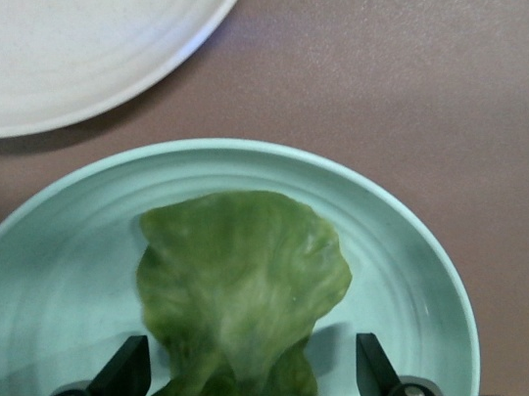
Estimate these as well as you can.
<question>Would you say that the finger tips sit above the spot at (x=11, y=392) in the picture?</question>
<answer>Yes.</answer>
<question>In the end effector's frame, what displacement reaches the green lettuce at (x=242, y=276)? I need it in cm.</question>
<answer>0.2 cm left, 3.8 cm up and 2.7 cm back to reach the green lettuce at (x=242, y=276).</answer>
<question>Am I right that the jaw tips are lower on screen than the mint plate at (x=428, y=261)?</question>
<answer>Yes.</answer>
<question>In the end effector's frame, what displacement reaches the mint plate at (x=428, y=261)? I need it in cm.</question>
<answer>7.1 cm right, 3.7 cm up and 0.7 cm back to reach the mint plate at (x=428, y=261).</answer>
